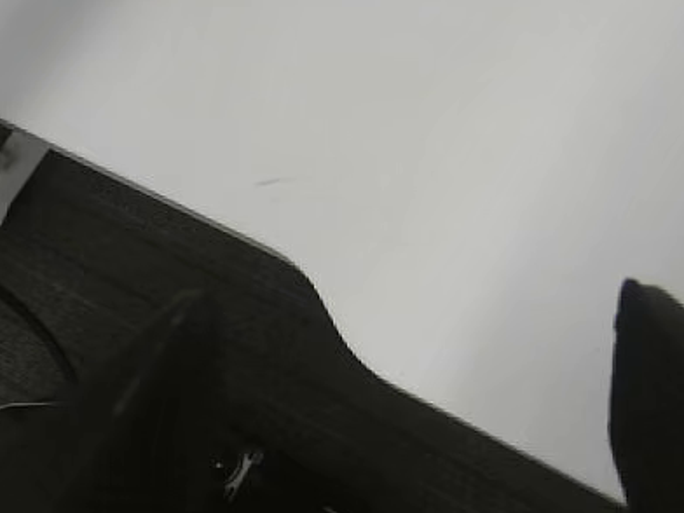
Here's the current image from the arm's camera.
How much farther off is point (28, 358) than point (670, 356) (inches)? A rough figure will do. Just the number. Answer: 44
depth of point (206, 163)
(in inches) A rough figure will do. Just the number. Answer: 14
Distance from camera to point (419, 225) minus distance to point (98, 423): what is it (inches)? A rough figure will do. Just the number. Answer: 9
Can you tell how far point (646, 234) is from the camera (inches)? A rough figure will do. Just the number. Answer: 12
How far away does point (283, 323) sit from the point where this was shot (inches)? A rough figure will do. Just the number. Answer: 45
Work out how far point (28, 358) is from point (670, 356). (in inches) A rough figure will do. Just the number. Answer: 47
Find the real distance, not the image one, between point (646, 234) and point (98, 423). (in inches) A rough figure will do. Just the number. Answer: 10
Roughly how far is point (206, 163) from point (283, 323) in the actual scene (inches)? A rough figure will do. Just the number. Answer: 31
